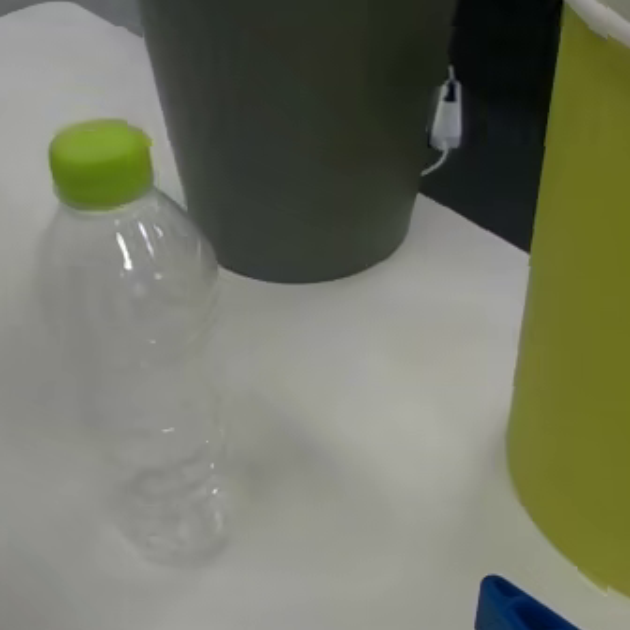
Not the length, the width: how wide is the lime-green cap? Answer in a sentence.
I'd put it at 3.0 cm.
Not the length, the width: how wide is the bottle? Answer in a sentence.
I'd put it at 5.1 cm.
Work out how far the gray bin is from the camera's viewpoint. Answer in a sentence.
I'd estimate 34.2 cm.
